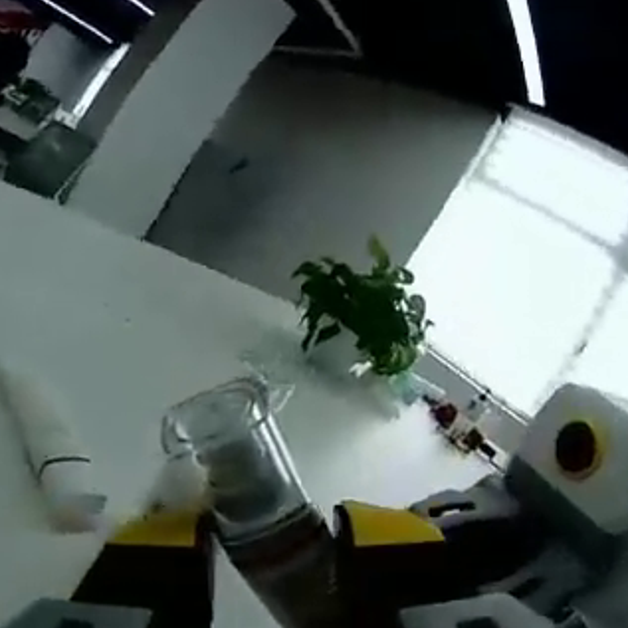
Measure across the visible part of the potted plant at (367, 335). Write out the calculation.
Real size ≈ 32.0 cm
Endpoints: (339, 262), (383, 375)
Size in pixels = √((383 - 339)² + (375 - 262)²) = 121 px
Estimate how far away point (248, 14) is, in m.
2.495
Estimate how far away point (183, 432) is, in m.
0.093
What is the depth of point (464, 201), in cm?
246.6
